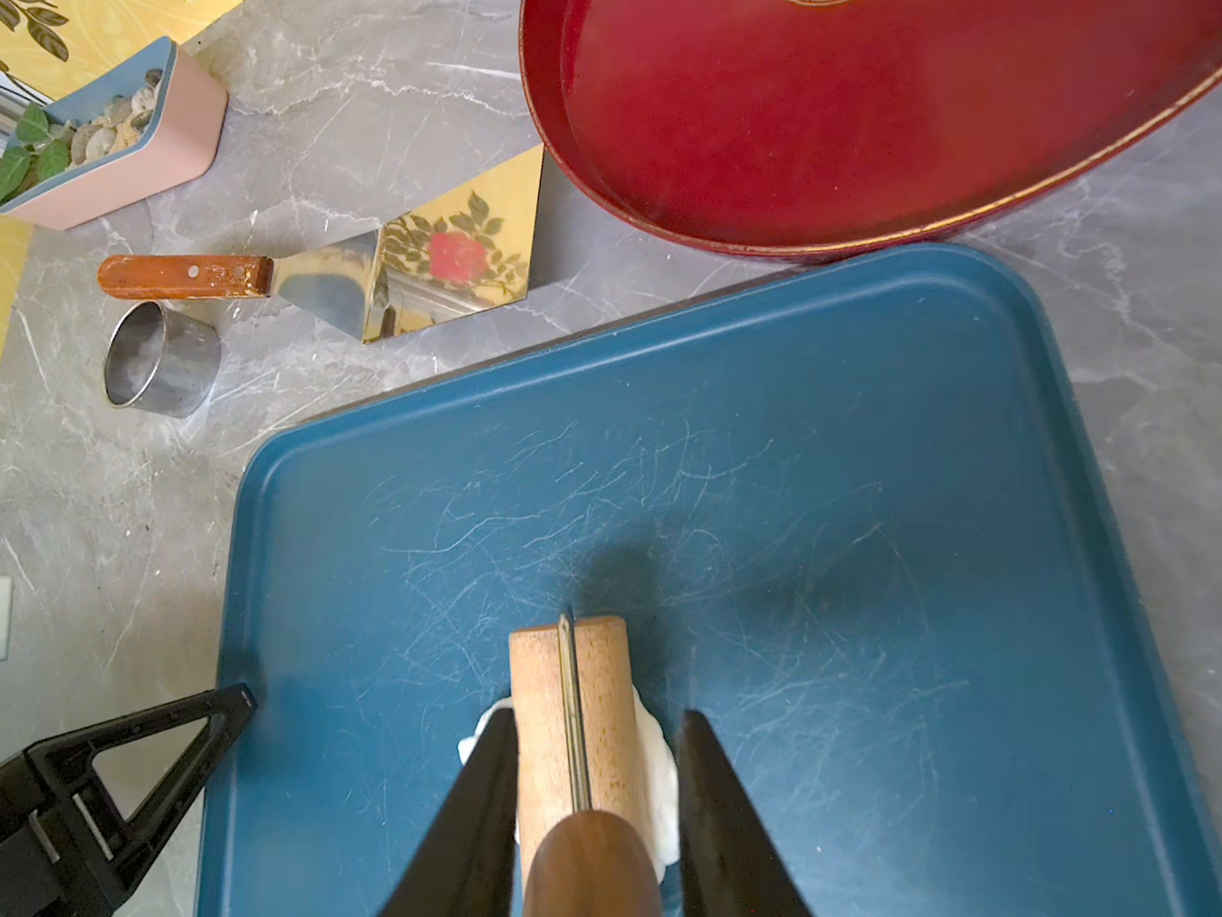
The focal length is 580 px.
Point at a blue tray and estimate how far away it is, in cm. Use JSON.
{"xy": [791, 468], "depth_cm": 20.8}
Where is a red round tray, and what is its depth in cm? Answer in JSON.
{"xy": [820, 70], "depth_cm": 24.0}
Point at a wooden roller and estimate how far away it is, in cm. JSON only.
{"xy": [601, 634], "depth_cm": 18.6}
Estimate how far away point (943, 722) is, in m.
0.173
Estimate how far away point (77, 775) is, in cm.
23.1
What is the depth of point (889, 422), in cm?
19.8
